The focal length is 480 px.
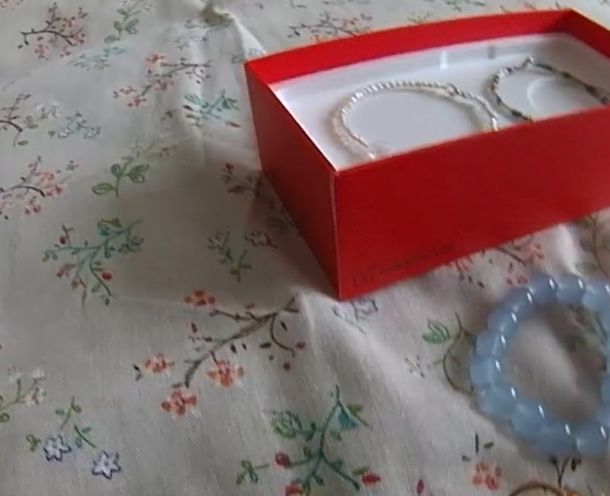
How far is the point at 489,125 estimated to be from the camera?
22.2 cm

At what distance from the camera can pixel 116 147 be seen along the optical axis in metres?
0.283

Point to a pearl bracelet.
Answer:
[415,106]

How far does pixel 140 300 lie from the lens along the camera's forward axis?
0.686 ft

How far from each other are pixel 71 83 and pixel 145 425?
25.9cm

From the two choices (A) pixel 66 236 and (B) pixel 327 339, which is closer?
(B) pixel 327 339

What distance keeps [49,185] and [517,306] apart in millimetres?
226

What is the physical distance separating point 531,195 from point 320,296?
0.296 feet

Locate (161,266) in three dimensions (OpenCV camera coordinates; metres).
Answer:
(-0.057, 0.006, 0.220)

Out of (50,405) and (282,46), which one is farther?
(282,46)

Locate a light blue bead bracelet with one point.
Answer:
[557, 372]

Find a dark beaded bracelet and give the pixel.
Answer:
(545, 86)

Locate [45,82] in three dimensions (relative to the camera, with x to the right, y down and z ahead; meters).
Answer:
(-0.175, -0.120, 0.350)

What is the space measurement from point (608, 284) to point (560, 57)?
12.5cm

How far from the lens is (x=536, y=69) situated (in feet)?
0.831

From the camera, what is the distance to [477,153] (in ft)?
0.599

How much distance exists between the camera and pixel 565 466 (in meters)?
0.154

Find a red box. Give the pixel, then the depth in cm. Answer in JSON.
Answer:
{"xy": [507, 210], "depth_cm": 20.7}

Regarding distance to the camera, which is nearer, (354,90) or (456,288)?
(456,288)

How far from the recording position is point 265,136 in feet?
0.778

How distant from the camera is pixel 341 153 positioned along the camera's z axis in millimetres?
209
